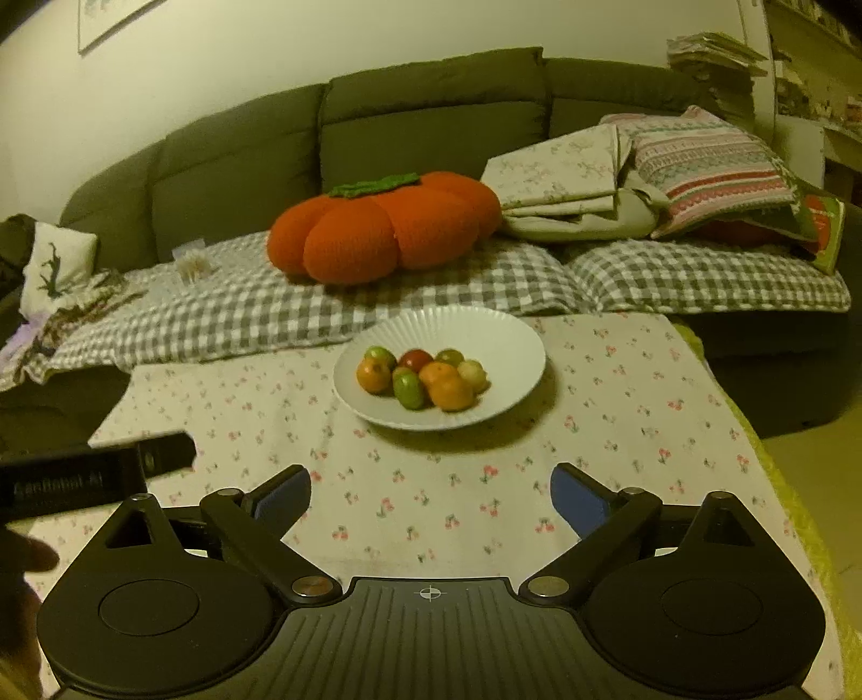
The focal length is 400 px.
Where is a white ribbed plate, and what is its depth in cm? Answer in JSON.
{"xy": [485, 340], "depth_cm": 44.7}
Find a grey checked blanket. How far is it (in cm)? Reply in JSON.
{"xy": [270, 307], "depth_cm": 53.5}
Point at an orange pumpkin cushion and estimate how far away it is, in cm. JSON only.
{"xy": [383, 226], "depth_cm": 48.5}
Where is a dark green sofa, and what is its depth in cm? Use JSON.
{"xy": [431, 108], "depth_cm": 83.8}
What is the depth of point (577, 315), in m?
0.468
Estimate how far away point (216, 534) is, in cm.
7.4
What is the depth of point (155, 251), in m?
1.005
